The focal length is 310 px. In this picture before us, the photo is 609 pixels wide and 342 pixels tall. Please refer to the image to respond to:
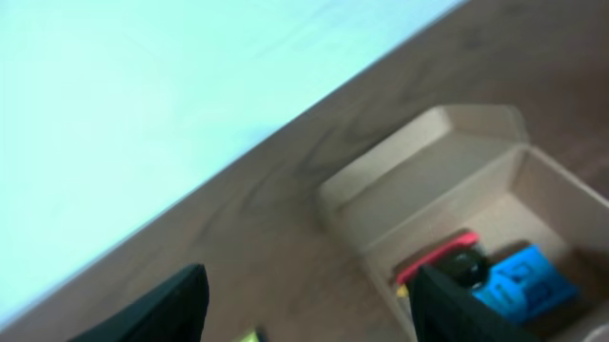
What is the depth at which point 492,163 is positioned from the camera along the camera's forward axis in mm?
303

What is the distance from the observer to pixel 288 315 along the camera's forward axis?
15.41 inches

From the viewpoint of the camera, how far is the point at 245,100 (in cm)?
49.7

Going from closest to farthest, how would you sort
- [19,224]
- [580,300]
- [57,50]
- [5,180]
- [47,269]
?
[580,300], [57,50], [5,180], [19,224], [47,269]

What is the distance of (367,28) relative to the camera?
0.507 m

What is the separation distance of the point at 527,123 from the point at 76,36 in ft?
1.854

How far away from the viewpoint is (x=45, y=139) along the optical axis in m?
0.411

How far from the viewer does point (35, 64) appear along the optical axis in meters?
0.356

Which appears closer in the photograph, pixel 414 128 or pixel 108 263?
pixel 414 128

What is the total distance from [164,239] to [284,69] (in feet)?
1.154

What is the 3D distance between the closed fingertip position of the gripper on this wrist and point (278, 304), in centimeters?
34.1

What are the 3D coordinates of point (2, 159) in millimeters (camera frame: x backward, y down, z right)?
(-403, -17, -402)

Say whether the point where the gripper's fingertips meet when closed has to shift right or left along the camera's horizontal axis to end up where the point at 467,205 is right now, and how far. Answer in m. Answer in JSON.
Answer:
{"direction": "right", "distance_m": 0.178}

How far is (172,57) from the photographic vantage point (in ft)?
1.351

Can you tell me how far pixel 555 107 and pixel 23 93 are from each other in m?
0.664

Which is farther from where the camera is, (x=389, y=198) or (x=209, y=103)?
(x=209, y=103)

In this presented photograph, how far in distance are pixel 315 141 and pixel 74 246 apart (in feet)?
1.507

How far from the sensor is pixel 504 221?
35.4 cm

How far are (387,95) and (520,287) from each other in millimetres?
323

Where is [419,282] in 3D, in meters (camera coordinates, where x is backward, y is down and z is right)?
(-0.088, 0.032, 0.032)

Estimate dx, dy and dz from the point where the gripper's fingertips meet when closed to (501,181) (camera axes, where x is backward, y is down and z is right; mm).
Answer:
(-236, -23, 211)

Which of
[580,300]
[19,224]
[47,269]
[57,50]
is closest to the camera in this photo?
[580,300]

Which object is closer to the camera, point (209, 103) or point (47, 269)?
point (209, 103)

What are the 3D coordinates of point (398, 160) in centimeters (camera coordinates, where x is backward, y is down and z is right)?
(-42.8, -1.6, 12.6)

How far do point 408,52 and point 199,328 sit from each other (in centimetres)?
54.9

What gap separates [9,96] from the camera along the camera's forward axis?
365mm

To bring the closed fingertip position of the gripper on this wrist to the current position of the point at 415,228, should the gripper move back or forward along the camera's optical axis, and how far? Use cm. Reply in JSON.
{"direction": "forward", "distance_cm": 24.6}
